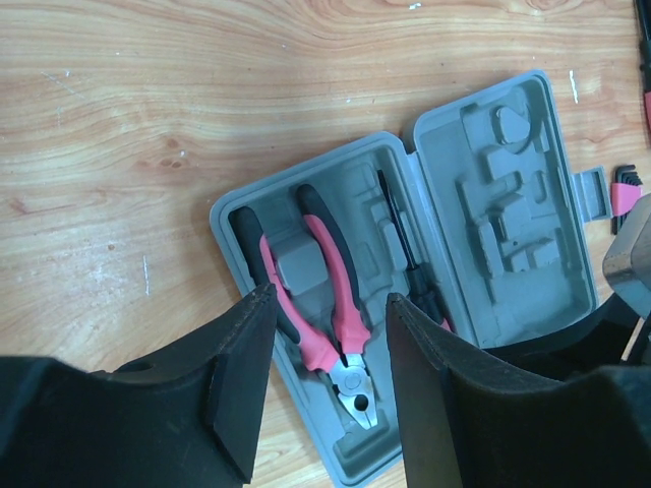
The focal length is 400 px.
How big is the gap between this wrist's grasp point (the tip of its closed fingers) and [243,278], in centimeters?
7.6

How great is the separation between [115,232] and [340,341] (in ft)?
0.45

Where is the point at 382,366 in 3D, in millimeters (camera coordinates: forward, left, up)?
(254, -33, -76)

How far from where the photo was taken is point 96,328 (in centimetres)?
20.8

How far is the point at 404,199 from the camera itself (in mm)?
245

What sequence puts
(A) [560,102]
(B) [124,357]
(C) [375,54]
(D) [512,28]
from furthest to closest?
1. (A) [560,102]
2. (D) [512,28]
3. (C) [375,54]
4. (B) [124,357]

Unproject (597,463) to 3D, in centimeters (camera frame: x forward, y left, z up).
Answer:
(3.6, -2.4, -2.0)

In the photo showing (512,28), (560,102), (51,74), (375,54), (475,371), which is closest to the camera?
(475,371)

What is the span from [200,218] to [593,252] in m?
0.33

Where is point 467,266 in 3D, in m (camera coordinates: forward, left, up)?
(0.289, -0.099, -0.014)

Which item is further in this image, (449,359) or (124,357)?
(124,357)

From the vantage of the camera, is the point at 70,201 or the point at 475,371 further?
the point at 70,201

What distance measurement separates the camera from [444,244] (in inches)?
10.20

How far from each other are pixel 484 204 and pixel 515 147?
50 mm

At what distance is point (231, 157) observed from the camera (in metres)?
0.23

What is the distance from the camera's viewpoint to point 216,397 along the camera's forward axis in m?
0.08

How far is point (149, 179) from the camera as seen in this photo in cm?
21.0

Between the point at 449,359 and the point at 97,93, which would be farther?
the point at 97,93

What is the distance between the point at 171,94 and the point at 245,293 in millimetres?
113

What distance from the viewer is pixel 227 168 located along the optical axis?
0.23 meters

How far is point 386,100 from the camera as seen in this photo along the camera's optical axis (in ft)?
0.84

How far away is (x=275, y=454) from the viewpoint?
0.831 feet

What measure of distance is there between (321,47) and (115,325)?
19.8 cm

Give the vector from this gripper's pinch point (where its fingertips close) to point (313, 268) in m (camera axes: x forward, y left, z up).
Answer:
(0.079, 0.010, 0.006)

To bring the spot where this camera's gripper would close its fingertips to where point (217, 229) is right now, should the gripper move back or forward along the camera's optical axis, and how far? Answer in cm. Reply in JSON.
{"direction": "forward", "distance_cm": 5.5}

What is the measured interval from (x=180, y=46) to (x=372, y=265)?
166 mm

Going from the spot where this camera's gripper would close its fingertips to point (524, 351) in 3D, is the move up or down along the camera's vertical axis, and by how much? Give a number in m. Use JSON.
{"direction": "down", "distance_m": 0.034}
